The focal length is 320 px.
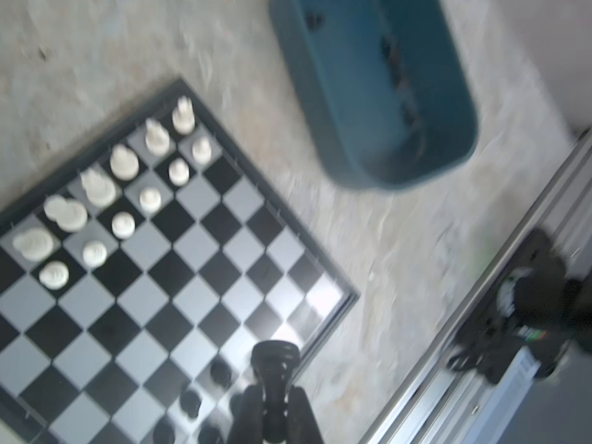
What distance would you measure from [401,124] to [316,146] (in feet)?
0.379

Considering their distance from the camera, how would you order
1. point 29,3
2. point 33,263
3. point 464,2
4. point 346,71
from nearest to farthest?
point 33,263
point 29,3
point 346,71
point 464,2

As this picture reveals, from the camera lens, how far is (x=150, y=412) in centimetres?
23.6

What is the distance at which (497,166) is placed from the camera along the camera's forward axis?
1.470ft

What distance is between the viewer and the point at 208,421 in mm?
253

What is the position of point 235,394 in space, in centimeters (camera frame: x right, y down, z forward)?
(-5.1, 13.2, 26.3)

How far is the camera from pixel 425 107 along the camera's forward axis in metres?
0.381

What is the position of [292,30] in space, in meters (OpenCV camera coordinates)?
(-0.005, -0.160, 0.286)

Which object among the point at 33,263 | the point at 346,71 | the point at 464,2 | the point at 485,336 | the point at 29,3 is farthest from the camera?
the point at 464,2

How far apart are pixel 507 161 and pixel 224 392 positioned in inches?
17.54

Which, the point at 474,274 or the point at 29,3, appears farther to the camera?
the point at 474,274

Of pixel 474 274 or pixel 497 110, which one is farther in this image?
pixel 497 110

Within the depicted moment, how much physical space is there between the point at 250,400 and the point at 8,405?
0.736ft

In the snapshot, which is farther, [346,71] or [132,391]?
[346,71]

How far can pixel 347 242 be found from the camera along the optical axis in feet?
1.123

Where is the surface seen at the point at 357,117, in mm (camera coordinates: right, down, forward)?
(65, -107, 357)

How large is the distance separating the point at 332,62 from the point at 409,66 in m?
0.097

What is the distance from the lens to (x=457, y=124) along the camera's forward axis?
35.1 centimetres

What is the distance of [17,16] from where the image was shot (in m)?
0.236

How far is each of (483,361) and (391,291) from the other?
0.136 m

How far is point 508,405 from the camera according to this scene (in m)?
0.409

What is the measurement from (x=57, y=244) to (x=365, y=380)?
30.4cm

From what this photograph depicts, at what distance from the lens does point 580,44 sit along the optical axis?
1.631 ft
